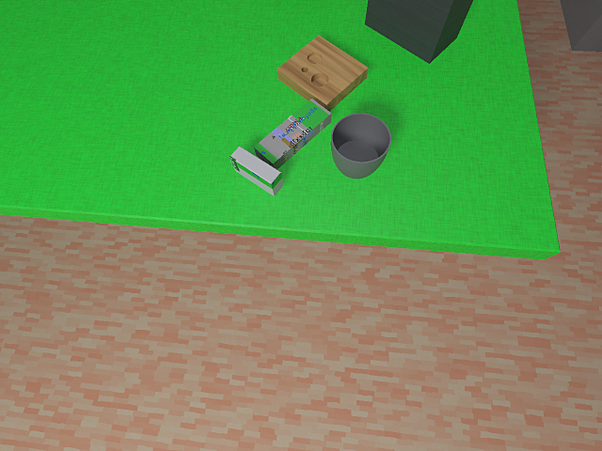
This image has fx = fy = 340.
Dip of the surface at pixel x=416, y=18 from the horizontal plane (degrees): 90
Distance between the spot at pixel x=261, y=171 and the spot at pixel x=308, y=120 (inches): 3
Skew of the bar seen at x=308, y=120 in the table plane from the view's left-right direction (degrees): 45
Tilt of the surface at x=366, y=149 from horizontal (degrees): 1
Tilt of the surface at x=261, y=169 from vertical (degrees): 89
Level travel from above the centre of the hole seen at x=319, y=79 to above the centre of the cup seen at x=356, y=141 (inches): 4
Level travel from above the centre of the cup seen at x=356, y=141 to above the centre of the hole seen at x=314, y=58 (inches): 5
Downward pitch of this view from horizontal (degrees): 69
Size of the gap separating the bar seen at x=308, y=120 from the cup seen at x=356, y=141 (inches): 1
